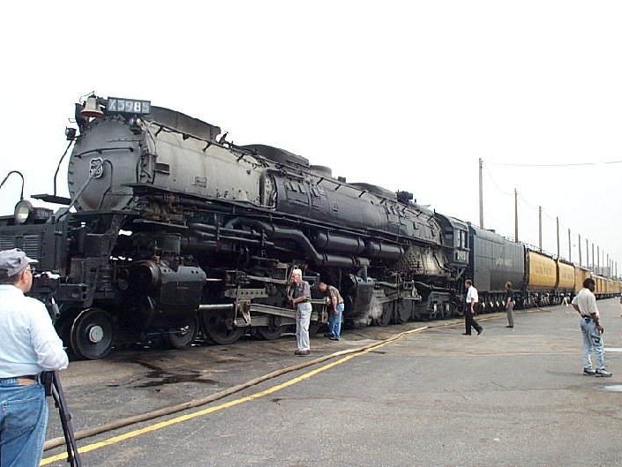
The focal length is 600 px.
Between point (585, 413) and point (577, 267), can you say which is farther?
point (577, 267)

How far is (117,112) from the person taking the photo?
10080 millimetres

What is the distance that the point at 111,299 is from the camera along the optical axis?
965 cm

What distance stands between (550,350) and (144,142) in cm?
946

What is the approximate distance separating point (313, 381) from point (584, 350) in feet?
14.8

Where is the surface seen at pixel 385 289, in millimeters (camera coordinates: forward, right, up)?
(18750, 2367, -1782)

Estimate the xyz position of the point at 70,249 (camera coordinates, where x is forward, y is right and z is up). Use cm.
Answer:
(938, -376, -25)

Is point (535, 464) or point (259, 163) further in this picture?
point (259, 163)

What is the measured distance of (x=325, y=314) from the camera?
49.1ft

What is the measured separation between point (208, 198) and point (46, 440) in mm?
6223

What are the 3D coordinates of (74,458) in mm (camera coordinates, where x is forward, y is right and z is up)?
(3411, -1341, -1277)

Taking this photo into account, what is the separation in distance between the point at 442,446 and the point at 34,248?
22.5 ft

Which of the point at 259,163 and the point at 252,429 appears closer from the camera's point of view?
the point at 252,429

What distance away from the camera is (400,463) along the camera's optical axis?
190 inches

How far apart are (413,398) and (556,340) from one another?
938 cm

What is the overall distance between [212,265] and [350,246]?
4.95 m

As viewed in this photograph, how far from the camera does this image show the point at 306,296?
38.7 ft

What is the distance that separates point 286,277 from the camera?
1341 centimetres

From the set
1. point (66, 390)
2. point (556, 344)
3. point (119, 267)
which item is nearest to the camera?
point (66, 390)

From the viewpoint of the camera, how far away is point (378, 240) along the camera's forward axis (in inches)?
709

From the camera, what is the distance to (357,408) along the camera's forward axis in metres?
6.79

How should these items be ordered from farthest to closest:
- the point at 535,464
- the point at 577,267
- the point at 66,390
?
the point at 577,267 > the point at 66,390 > the point at 535,464

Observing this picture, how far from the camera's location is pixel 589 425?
610cm
